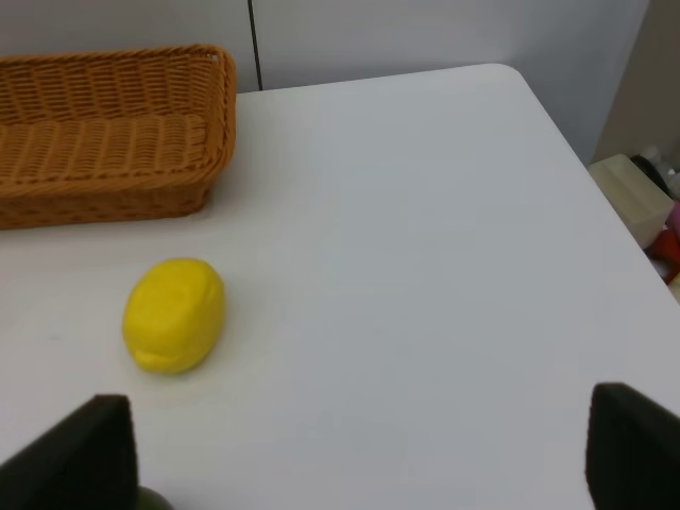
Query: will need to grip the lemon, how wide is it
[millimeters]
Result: Approx. 67 millimeters
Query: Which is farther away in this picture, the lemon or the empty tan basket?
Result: The empty tan basket
